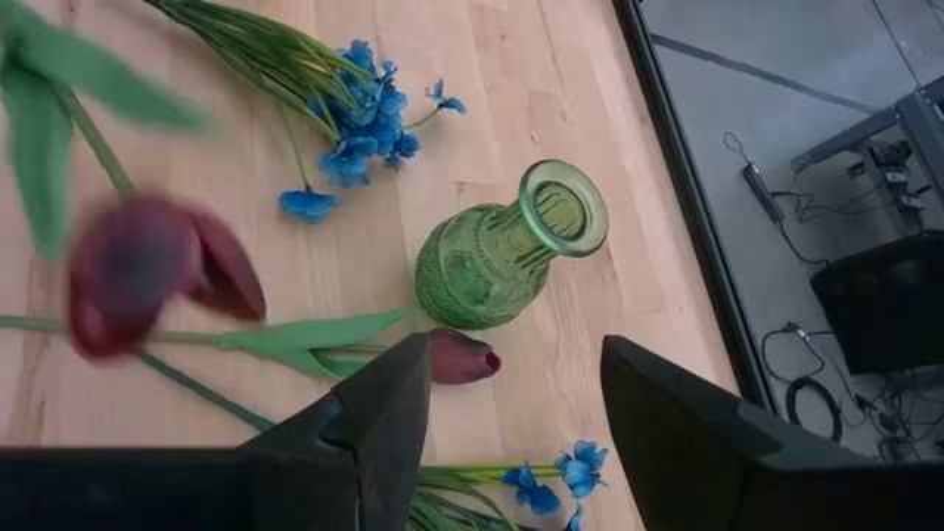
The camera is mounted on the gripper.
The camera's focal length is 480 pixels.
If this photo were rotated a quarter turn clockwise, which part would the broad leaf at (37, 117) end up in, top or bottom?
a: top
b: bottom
a
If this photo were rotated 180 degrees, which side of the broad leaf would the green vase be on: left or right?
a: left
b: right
a
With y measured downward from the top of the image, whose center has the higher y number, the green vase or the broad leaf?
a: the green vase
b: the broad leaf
a
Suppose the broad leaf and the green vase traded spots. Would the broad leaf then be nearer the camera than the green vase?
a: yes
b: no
b
